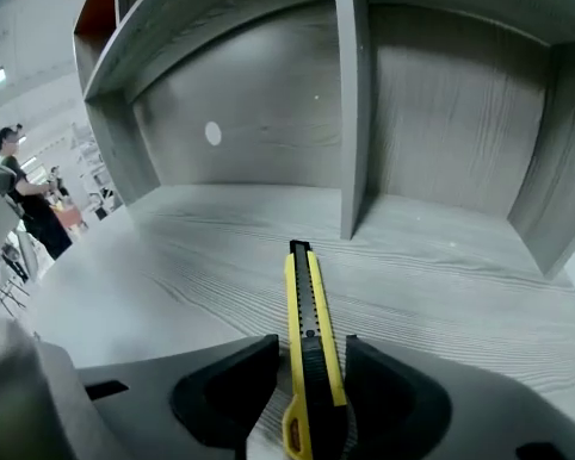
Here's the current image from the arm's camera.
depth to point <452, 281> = 113 millimetres
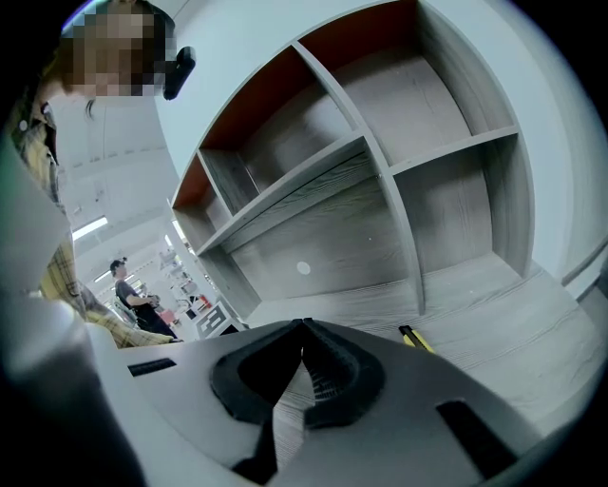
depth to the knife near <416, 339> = 185 millimetres
